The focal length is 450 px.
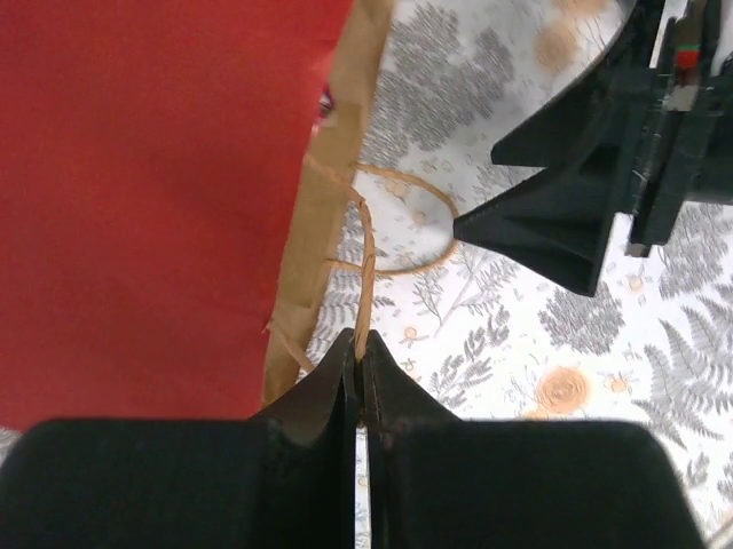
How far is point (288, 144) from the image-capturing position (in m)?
0.310

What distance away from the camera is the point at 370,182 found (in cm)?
32.4

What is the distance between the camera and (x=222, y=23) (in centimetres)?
27.7

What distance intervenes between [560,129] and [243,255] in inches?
8.69

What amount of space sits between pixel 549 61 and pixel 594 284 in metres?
0.183

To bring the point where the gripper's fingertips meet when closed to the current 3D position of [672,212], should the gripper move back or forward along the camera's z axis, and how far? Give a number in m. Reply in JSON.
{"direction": "forward", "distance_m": 0.037}

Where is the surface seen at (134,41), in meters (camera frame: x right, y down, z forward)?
(-0.145, -0.148, 0.272)

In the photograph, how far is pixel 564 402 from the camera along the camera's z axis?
0.348m

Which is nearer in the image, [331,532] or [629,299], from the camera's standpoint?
[331,532]

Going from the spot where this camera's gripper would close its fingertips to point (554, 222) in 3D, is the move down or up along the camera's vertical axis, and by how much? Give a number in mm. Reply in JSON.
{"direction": "up", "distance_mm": 46}

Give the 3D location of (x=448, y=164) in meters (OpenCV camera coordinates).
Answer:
(0.057, -0.084, 0.319)

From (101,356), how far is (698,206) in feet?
1.415

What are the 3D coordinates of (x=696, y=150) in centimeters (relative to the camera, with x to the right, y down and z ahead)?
(12.2, -4.9, 16.3)

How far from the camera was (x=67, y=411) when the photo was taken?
298 millimetres

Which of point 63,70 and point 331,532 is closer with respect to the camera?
point 331,532

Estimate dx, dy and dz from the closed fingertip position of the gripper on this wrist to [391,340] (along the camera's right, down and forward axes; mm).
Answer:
(21, 27, 196)

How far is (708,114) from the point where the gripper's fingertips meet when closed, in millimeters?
143

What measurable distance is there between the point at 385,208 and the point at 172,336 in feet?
0.577

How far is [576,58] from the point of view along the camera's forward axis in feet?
0.991

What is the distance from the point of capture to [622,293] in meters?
0.330

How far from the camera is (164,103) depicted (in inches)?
11.04

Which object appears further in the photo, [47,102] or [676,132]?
[47,102]

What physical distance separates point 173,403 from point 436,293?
206 millimetres

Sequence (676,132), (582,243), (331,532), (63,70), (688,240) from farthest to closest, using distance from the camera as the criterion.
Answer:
(688,240) > (63,70) > (582,243) > (676,132) > (331,532)

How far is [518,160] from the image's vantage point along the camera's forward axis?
286mm

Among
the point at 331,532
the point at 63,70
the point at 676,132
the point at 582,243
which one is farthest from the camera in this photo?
the point at 63,70

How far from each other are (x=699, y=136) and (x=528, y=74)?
6.78 inches
